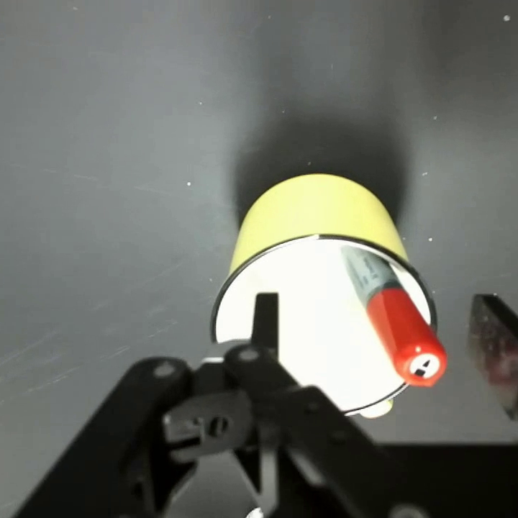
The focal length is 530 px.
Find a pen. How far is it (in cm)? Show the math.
Position in the image: (402, 327)
Endpoints: (371, 325), (414, 302)
Size in the image = √((414 - 371)² + (325 - 302)²) = 49 px
Actual size ≈ 1.7 cm
Depth = focal length · actual size / size in the image = 530 · 1.7 / 49 = 18.4 cm
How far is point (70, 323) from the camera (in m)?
0.334
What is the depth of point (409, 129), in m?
0.266
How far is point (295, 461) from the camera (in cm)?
8.8
